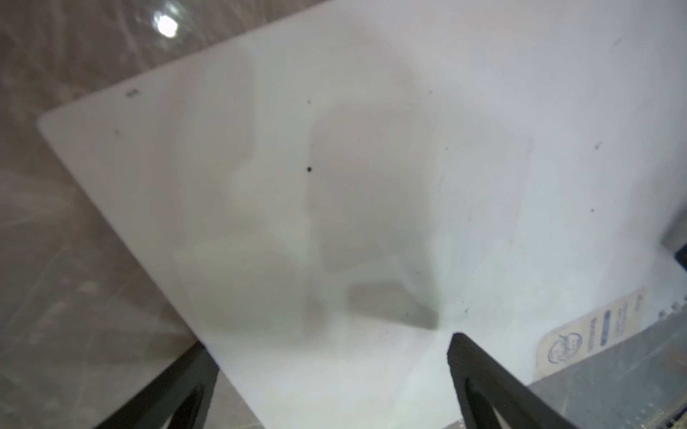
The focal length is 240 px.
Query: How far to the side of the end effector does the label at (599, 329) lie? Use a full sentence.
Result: The left/right displacement of the label at (599, 329) relative to the tool tip is 16 cm right.
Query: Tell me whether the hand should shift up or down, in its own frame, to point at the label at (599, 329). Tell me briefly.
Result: Move down.
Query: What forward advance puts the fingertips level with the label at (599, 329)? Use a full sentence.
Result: Ignoring sideways offset, the label at (599, 329) is ahead of the fingertips along the approach axis by 4 cm.
